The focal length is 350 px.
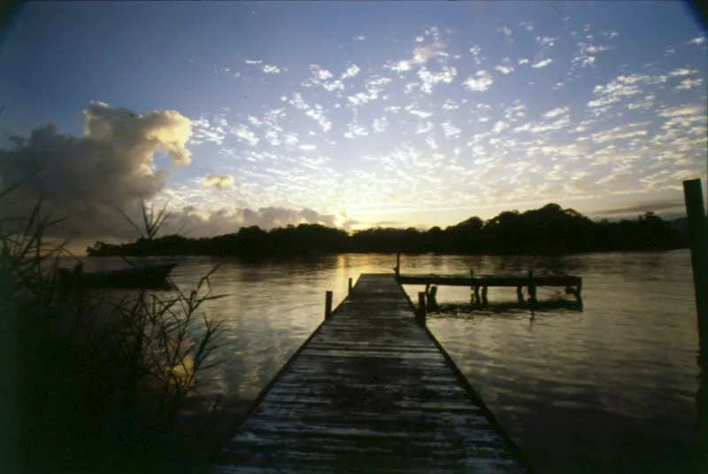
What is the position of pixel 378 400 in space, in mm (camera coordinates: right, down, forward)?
(329, 2203, 4793)

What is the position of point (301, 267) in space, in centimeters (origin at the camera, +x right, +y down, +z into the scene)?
(-1136, 649, 7644)

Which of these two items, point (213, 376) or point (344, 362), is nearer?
point (344, 362)

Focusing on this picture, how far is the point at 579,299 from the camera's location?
2369 cm

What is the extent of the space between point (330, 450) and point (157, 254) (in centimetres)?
296

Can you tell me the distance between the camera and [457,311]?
2277 cm

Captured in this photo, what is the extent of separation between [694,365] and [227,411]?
47.9 feet

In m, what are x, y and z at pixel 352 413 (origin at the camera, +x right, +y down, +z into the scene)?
(-0.02, 2.18, 4.39)

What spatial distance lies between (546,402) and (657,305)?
2008cm

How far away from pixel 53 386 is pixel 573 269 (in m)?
58.5

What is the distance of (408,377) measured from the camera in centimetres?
564

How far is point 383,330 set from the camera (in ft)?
30.5

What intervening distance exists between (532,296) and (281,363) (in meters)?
18.4

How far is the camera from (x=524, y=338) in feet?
50.5

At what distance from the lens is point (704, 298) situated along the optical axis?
22.6ft

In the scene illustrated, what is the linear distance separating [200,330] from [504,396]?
14.6 m

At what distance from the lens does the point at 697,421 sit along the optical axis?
7996mm

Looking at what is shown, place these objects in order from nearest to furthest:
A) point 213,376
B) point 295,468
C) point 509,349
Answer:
point 295,468, point 213,376, point 509,349

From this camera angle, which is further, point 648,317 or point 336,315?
point 648,317

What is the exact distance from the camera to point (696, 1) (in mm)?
2803

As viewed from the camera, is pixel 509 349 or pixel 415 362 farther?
pixel 509 349

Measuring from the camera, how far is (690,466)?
6504 millimetres

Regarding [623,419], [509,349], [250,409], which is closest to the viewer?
[250,409]
